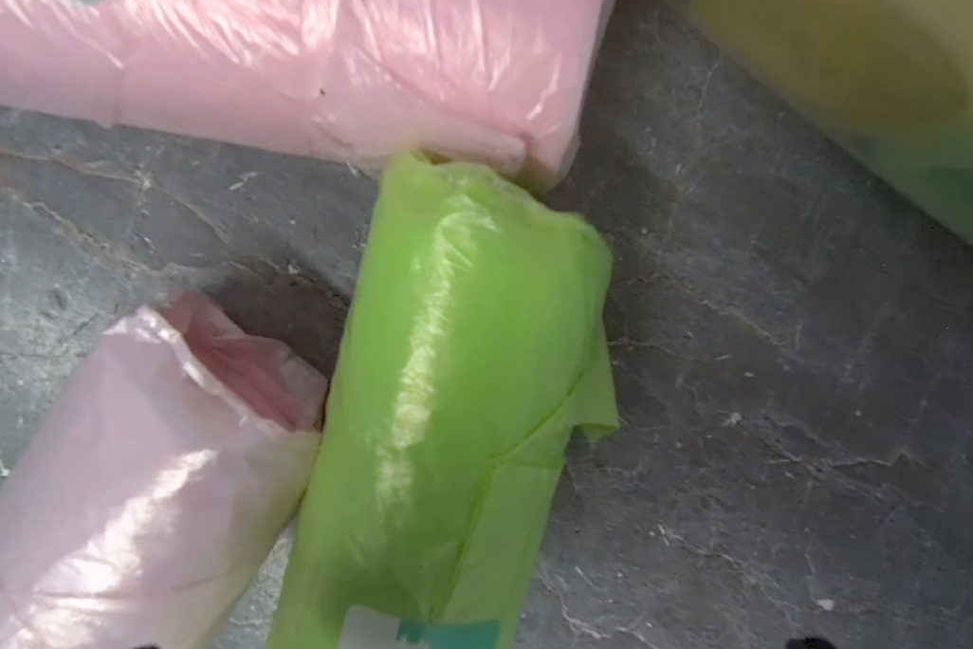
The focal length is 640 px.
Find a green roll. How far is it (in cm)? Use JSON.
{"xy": [476, 366], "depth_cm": 10.5}
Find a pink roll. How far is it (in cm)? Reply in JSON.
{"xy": [330, 3], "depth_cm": 10.3}
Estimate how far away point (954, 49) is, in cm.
10.3
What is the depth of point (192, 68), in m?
0.108
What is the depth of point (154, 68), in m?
0.108
